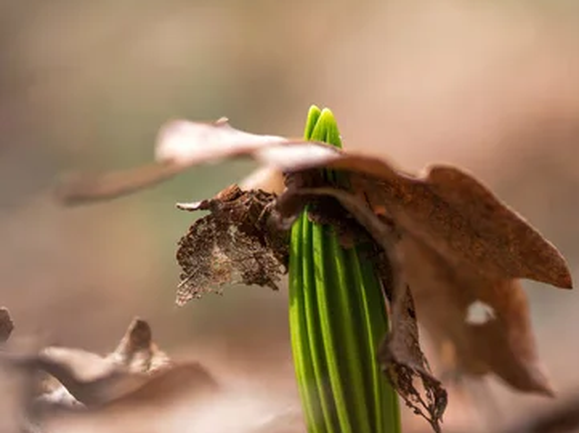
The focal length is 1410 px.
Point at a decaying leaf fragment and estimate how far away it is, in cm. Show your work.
Location: (400, 225)
Edge pixels: (72, 182), (568, 287)
Size in pixels = sqrt((568 - 72)**2 + (287 - 182)**2) = 507 px
Real size ~ 7.5 cm
Distance from the camera = focal length * real size / size in pixels = 1410 * 7.5 / 507 = 20.9 cm
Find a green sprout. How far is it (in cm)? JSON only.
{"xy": [344, 372], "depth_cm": 20.7}
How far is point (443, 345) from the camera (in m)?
0.277
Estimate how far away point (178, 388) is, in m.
0.241
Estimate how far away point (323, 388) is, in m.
0.208
